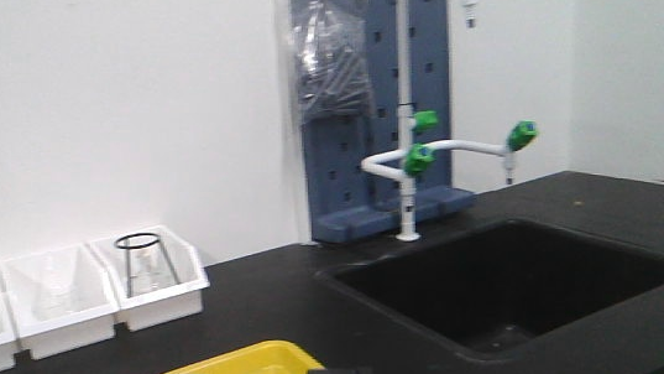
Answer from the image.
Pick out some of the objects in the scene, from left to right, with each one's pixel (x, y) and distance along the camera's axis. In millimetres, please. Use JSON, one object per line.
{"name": "black wire holder", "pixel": [150, 239], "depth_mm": 1098}
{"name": "white plastic bin", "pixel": [172, 301], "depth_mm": 1035}
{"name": "black sink", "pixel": [493, 290], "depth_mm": 1382}

